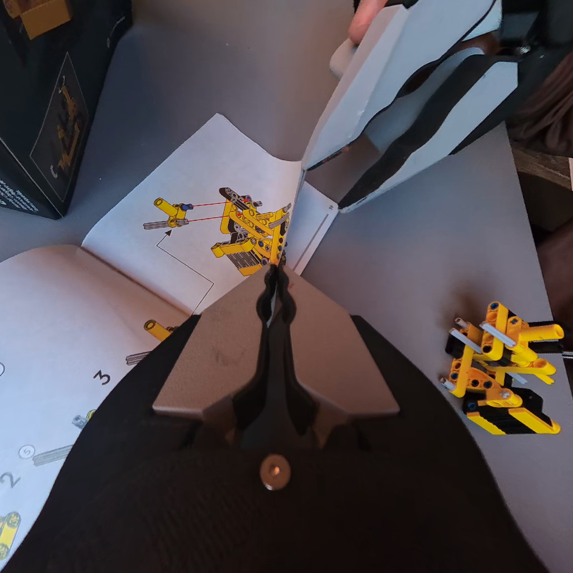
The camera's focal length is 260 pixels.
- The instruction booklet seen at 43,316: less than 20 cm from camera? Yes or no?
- yes
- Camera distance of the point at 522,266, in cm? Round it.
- It's about 25 cm away.
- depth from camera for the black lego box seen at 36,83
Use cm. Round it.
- That's 9 cm.
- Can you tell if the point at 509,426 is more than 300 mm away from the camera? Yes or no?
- no
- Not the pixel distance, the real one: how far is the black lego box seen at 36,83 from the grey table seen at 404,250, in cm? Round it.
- It's about 22 cm.
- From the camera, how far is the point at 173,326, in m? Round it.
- The depth is 0.13 m.
